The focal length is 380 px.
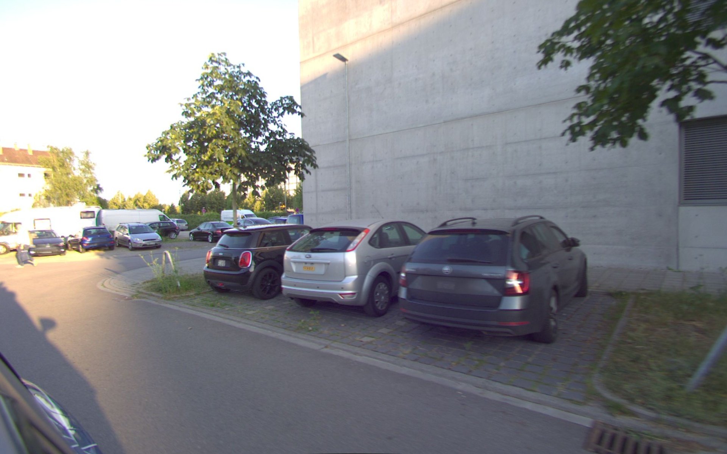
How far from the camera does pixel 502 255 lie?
13.0ft

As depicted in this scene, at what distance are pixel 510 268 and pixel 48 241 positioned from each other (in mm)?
24274

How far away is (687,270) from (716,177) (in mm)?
2050

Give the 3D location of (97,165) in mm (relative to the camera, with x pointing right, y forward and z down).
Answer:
(-37559, 54592, -8506)

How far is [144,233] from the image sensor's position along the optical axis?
2322 cm

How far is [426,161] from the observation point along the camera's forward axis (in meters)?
12.2

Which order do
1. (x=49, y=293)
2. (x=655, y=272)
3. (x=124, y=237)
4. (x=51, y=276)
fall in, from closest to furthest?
(x=655, y=272) < (x=49, y=293) < (x=51, y=276) < (x=124, y=237)

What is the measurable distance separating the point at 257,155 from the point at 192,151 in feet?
4.82

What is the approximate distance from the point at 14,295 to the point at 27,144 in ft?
218

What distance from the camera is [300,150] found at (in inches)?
398

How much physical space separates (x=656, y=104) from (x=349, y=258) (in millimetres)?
3919

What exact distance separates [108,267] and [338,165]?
9.94 meters

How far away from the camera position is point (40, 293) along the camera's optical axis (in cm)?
927

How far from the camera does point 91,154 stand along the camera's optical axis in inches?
2109

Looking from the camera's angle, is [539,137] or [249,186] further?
[539,137]

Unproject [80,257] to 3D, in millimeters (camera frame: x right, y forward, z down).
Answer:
(-15024, 20469, 1660)

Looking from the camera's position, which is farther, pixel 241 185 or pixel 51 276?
pixel 51 276

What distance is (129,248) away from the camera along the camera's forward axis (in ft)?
74.2

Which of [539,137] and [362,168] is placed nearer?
[539,137]

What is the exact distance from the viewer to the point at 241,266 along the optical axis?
285 inches

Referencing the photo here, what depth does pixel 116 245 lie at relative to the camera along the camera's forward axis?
79.8ft

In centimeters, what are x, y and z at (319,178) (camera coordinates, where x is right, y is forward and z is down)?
(-153, 1510, -183)

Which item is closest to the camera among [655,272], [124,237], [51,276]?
[655,272]
